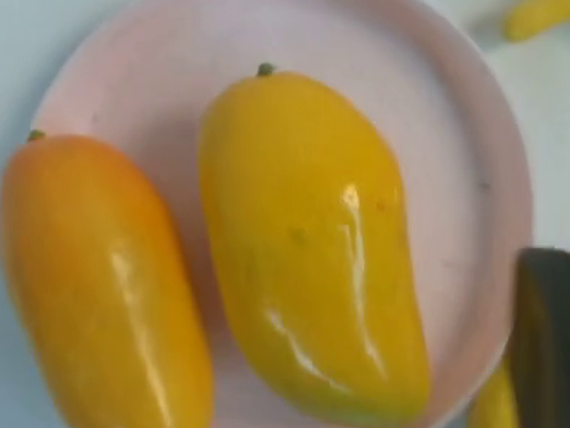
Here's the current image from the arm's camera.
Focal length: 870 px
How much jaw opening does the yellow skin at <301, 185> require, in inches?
The yellow skin at <301, 185> is approximately 2.3 in in width.
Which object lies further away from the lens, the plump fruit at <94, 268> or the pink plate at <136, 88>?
Seen from the camera, of the plump fruit at <94, 268> and the pink plate at <136, 88> the further one is the pink plate.
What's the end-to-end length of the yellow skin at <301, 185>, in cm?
The estimated length of the yellow skin at <301, 185> is 10.8 cm.
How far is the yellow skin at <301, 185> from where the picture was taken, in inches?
Measured from the camera, the yellow skin at <301, 185> is 10.1 in away.
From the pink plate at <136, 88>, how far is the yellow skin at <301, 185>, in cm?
A straight line from the pink plate at <136, 88> to the yellow skin at <301, 185> would be 10.4 cm long.
